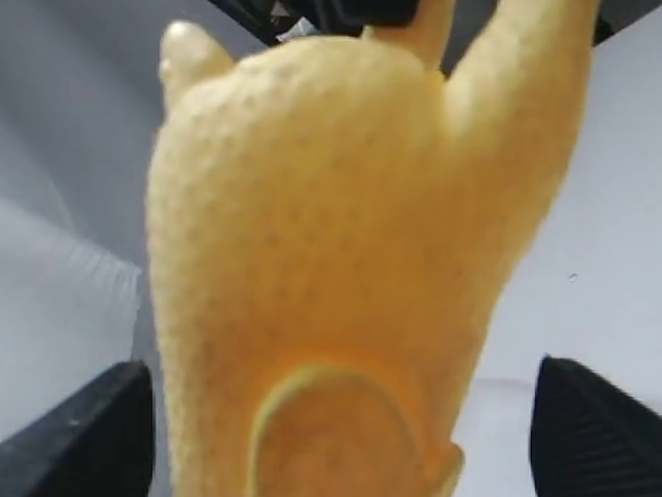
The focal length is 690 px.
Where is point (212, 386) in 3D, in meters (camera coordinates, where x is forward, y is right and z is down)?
(0.110, -0.019, 0.022)

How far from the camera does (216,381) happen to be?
109 mm

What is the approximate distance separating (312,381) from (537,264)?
50.8 cm

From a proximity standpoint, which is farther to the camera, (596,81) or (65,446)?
(596,81)

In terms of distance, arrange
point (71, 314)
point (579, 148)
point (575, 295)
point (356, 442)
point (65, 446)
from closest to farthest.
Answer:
point (65, 446) < point (356, 442) < point (575, 295) < point (579, 148) < point (71, 314)

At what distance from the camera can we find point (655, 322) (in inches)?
18.02

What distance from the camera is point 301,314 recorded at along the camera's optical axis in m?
0.104

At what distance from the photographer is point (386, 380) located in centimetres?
10.7

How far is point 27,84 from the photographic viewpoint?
0.811 m

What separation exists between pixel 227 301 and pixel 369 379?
25 mm

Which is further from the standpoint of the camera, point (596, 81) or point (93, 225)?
point (93, 225)

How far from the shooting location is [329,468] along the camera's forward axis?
0.362 ft

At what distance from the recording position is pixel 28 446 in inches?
3.38

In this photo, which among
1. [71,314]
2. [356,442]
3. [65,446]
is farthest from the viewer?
[71,314]

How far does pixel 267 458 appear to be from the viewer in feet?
0.358

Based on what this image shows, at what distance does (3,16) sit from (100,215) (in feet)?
0.839

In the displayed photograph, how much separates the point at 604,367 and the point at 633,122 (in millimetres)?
231

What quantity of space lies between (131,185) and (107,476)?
79.2 cm

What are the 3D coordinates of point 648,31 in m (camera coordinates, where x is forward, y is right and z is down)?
(0.641, 0.291, -0.199)

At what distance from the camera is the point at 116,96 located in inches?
34.54

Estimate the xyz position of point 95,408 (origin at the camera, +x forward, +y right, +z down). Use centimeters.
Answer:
(9.6, -3.2, 2.2)

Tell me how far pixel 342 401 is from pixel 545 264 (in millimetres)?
500

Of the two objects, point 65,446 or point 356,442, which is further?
point 356,442
